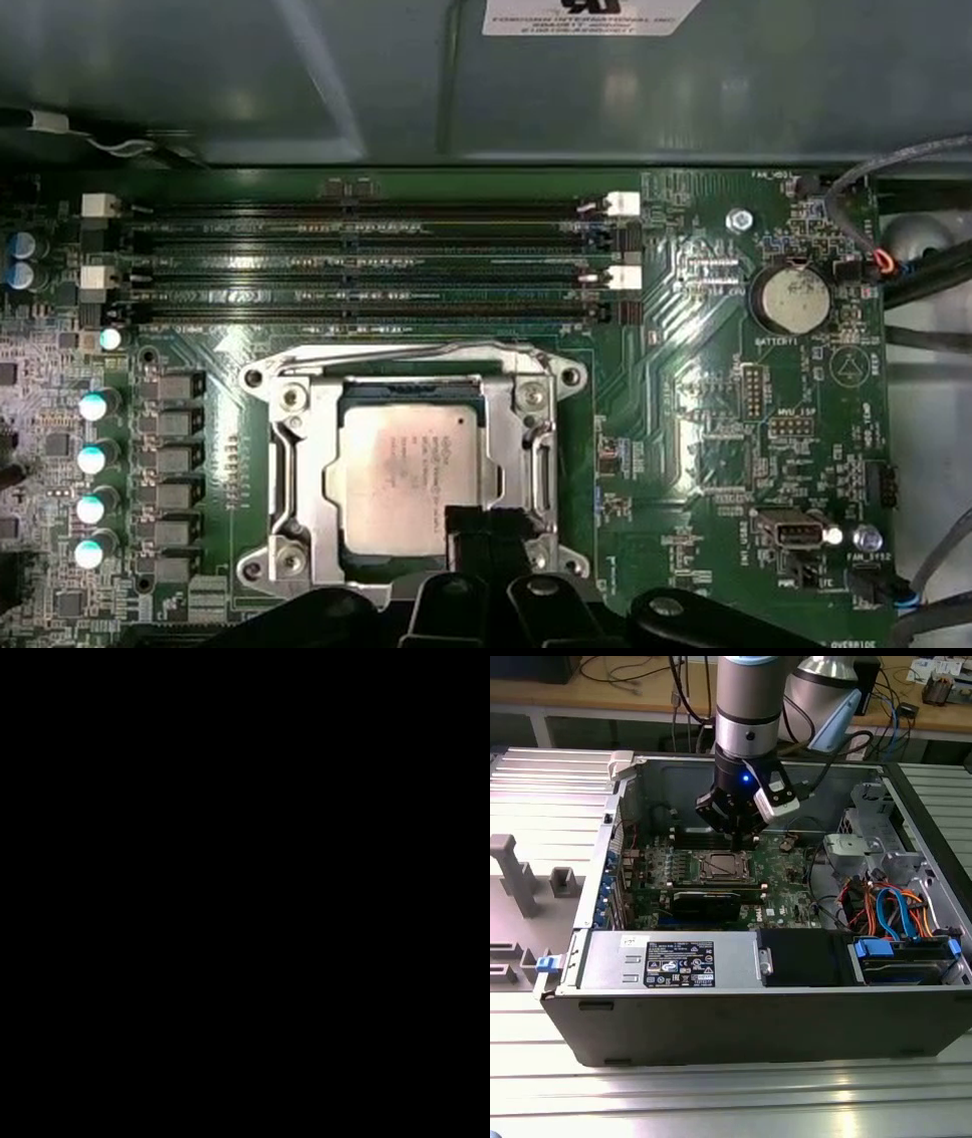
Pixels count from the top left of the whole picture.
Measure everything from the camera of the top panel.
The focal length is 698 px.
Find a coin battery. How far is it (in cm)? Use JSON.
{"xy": [789, 301], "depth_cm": 20.4}
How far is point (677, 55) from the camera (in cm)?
11.9
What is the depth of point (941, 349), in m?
0.222
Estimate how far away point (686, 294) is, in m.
0.209
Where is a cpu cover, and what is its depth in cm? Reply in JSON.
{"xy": [290, 471], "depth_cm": 20.0}
